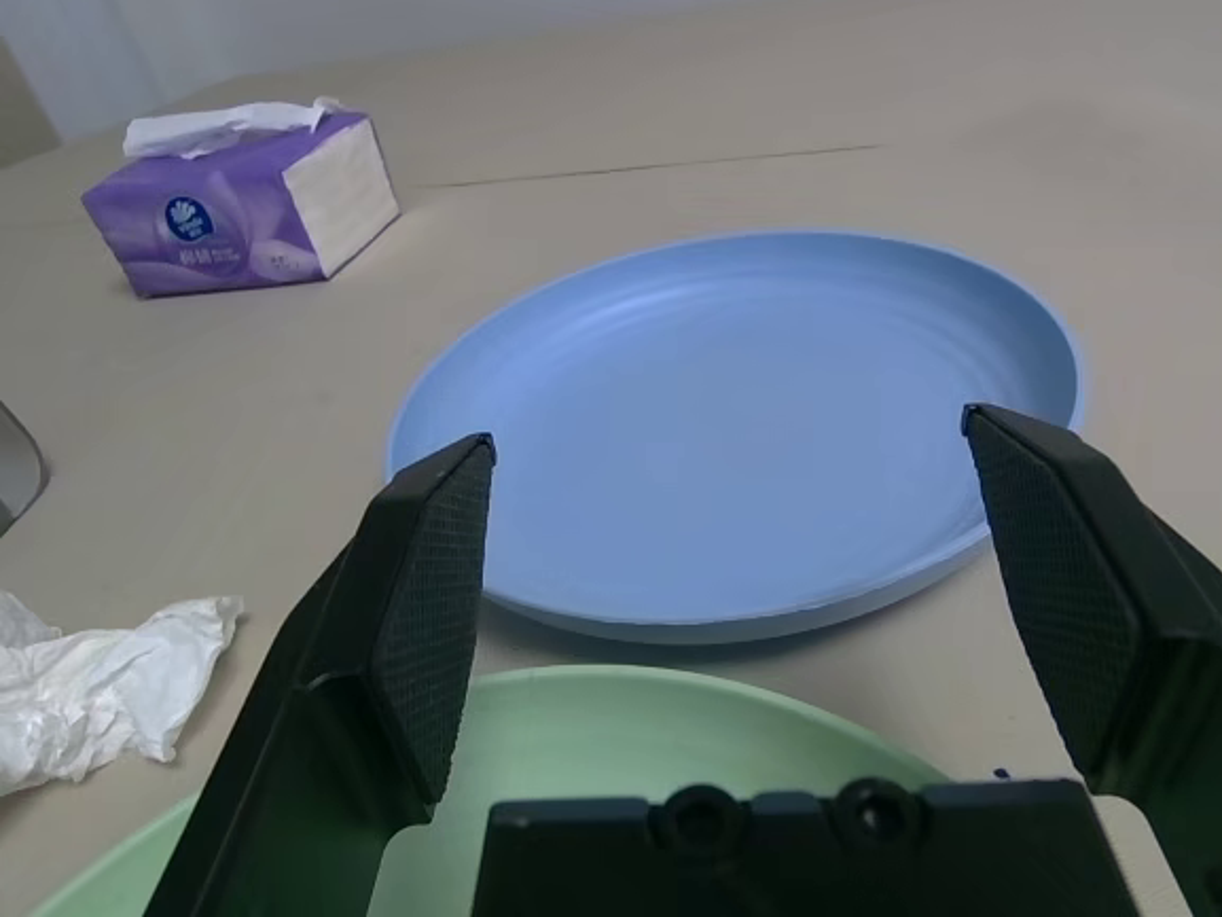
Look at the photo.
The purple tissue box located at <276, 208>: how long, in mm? approximately 145 mm
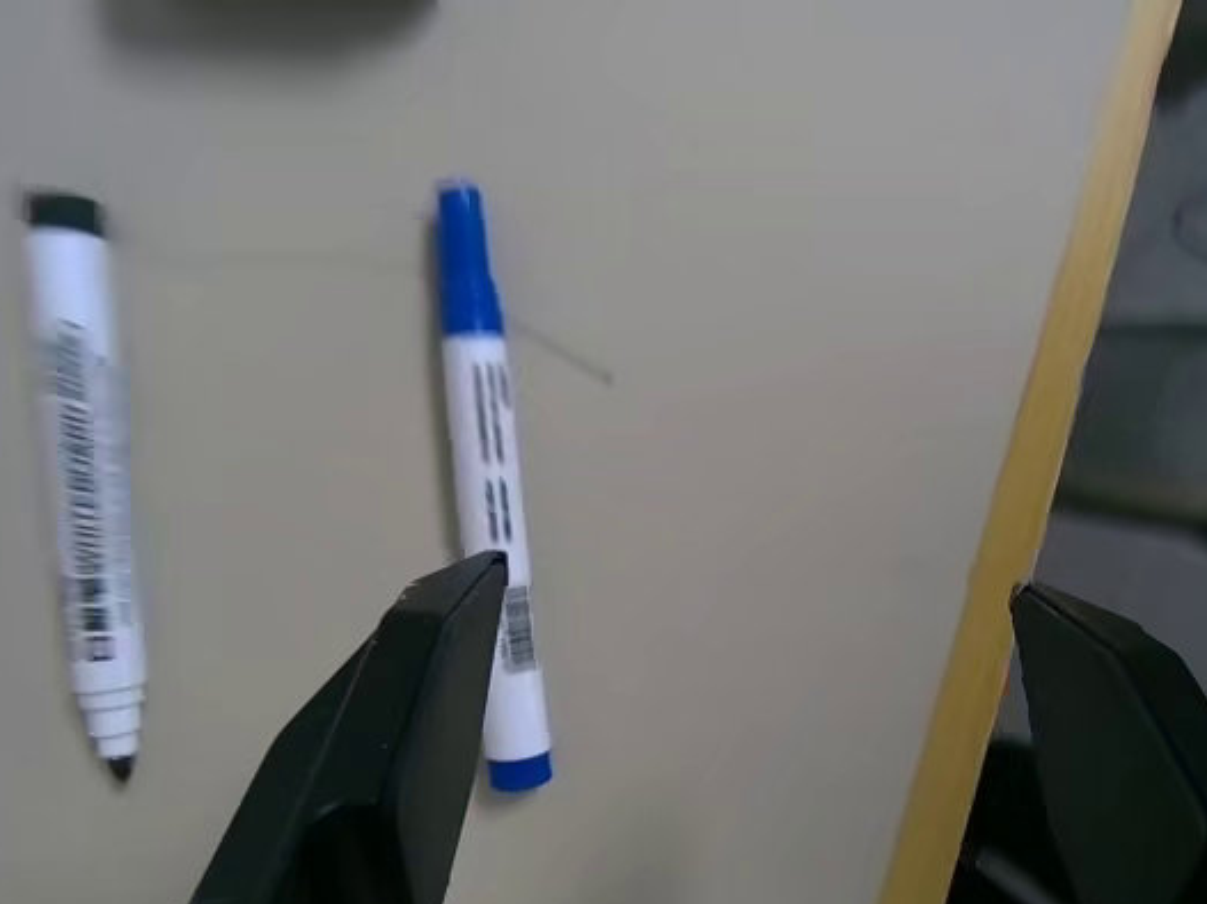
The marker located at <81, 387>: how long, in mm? approximately 121 mm
